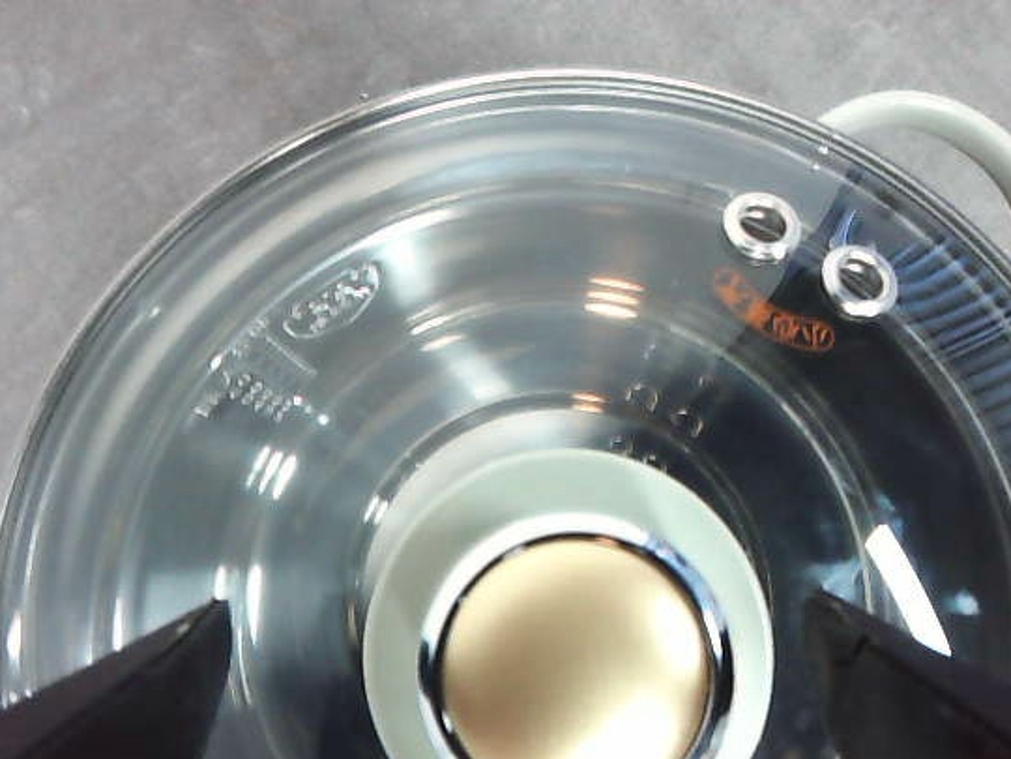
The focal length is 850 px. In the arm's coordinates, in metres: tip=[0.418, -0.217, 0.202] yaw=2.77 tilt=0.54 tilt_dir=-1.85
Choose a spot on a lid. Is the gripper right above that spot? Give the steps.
Lid: pixel (525, 471)
Going straight down, the gripper lands at: (519, 622)
Gap right in the image ≈ 0.001 m
Gap up in the image ≈ 0.024 m
Image right, in the arm's axes = (cos(yaw), sin(yaw)) = (cos(2.77), sin(2.77)) = (-0.932, 0.363)
Image up, in the arm's axes = (-sin(yaw), cos(yaw)) = (-0.363, -0.932)
Move = gap right · image right + gap up · image up = 0.001 · (-0.932, 0.363) + 0.024 · (-0.363, -0.932) = (-0.010, -0.022) m
New position = tip + move = (0.418, -0.217) + (-0.010, -0.022) = (0.408, -0.239) m
Distance to move = √((-0.010)² + (-0.022)²) = 0.024 m
Lined up (within 0.02 m)? 0.024 ≥ 0.02, so no
